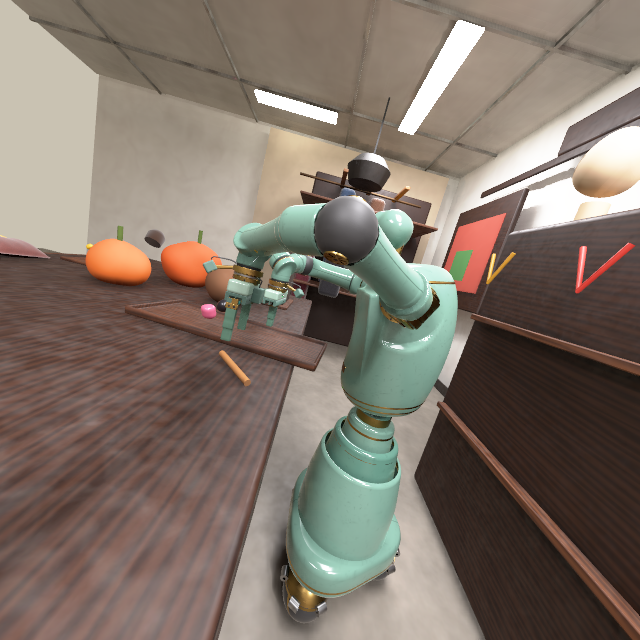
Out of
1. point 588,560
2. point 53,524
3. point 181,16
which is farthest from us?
point 181,16

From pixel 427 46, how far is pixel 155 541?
142.63 inches

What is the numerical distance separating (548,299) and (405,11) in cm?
267.0

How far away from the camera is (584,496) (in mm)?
751

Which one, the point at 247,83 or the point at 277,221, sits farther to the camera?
the point at 247,83

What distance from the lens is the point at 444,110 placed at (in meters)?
3.053

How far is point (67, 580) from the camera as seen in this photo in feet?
0.833

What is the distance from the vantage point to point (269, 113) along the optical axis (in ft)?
13.554

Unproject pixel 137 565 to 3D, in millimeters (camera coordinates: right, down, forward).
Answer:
(-200, 269, 279)

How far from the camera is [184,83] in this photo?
154.50 inches

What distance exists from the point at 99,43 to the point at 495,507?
21.061 feet

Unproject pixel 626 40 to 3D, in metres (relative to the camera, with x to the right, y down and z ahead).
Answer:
(2.267, -2.067, 1.880)

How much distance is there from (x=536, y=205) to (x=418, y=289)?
126.87 inches

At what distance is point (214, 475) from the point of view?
0.409 m

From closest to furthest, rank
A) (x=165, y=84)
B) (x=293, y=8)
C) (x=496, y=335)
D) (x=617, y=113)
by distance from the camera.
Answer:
(x=496, y=335) < (x=617, y=113) < (x=293, y=8) < (x=165, y=84)

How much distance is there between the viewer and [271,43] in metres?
2.749

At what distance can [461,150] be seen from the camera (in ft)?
12.320

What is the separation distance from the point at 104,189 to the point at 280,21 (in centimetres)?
431.1

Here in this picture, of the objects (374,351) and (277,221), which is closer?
(277,221)

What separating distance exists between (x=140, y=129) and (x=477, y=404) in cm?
641.3

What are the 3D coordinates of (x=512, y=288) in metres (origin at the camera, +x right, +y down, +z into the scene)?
(0.933, -0.153, 1.232)

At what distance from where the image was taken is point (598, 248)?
0.888 meters

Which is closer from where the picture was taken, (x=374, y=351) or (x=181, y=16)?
(x=374, y=351)
